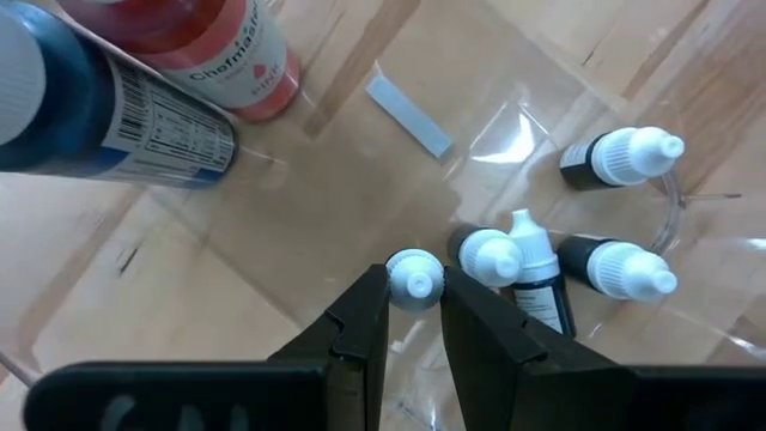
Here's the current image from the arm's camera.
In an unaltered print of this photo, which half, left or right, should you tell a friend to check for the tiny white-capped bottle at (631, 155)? right
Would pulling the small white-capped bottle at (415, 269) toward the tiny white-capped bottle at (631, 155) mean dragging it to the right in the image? yes
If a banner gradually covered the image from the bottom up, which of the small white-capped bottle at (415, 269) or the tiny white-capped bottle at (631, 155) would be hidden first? the small white-capped bottle
